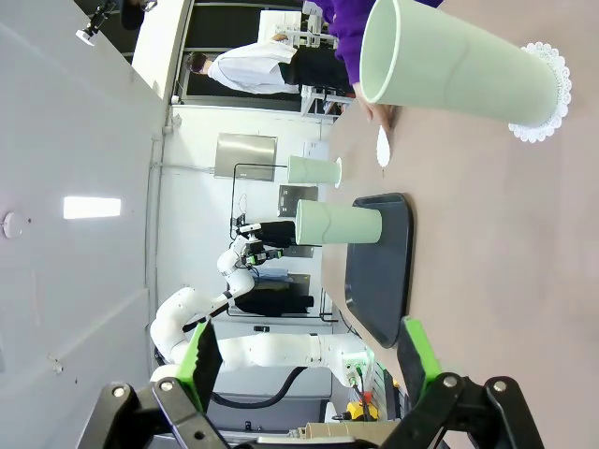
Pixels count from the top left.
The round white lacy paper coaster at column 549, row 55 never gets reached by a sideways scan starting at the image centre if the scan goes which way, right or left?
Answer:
left
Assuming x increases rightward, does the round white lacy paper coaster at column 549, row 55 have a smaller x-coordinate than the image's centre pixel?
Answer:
no
